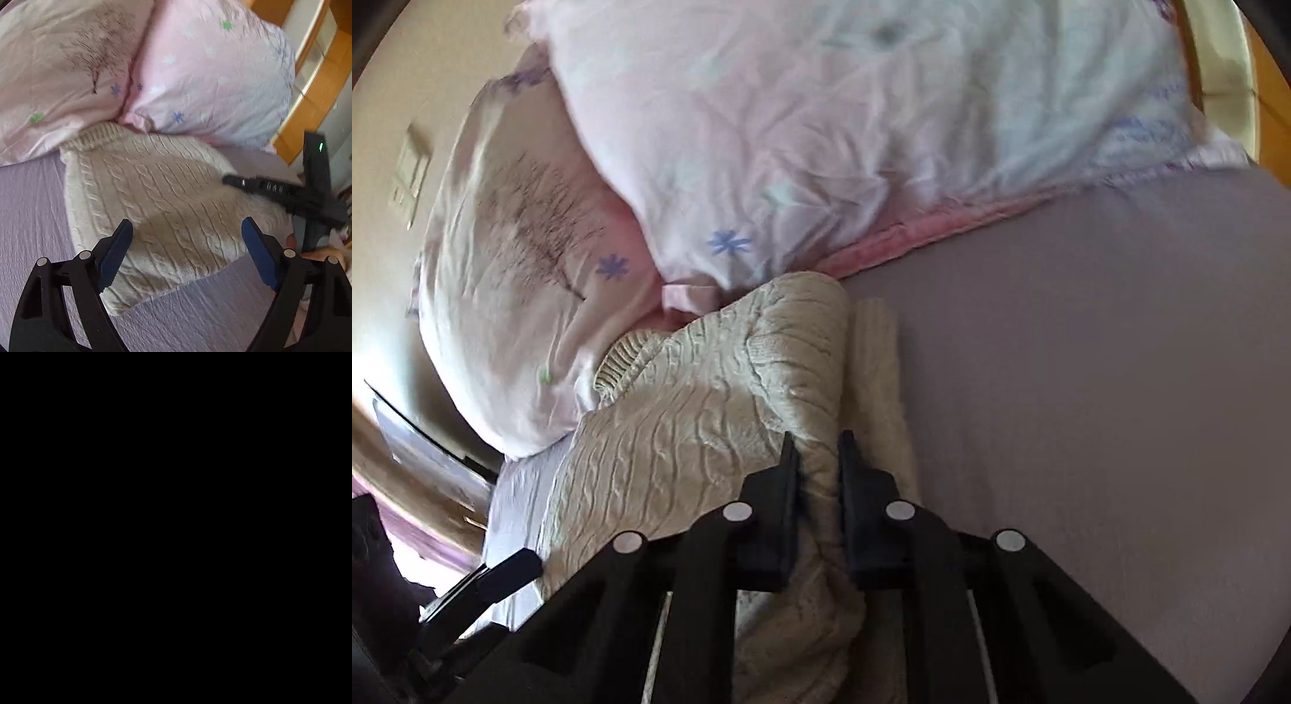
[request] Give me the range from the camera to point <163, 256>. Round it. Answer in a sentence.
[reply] The depth is 5 inches.
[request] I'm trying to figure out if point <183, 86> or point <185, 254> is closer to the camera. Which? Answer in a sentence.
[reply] It looks like point <185, 254> is nearer.
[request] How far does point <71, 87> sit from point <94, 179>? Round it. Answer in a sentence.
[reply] I'd say 5 inches.
